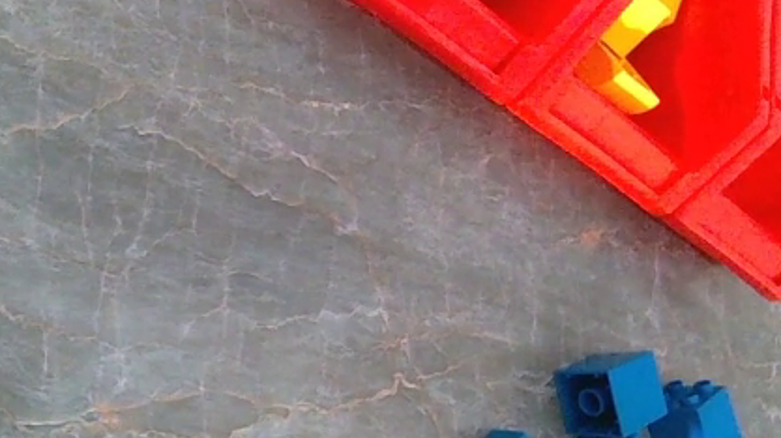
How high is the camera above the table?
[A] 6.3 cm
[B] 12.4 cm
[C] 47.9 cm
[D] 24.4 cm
[D]
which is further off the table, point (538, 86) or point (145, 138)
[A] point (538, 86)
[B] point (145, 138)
[A]
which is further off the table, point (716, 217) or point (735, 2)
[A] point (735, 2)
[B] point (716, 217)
[A]
